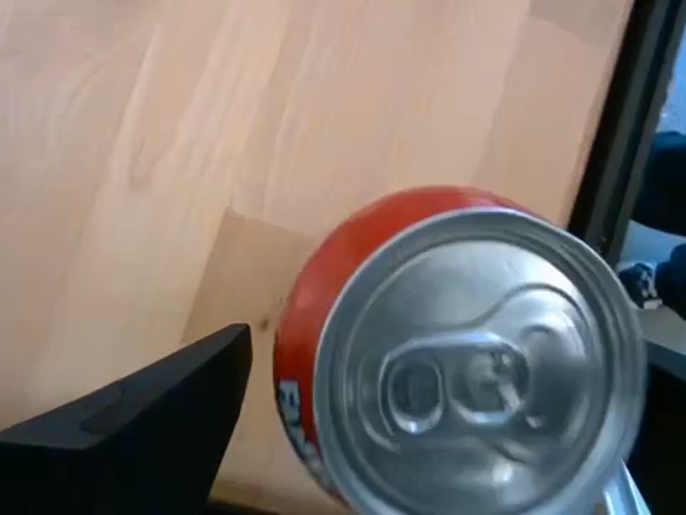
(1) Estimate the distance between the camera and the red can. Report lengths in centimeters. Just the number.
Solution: 7.7
